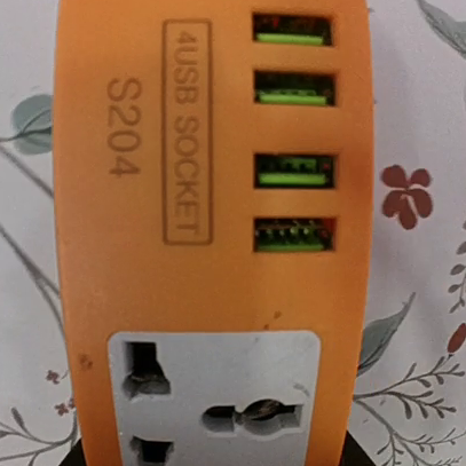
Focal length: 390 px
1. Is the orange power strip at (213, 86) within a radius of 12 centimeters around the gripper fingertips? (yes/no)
Yes
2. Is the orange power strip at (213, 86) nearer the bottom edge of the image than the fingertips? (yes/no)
No
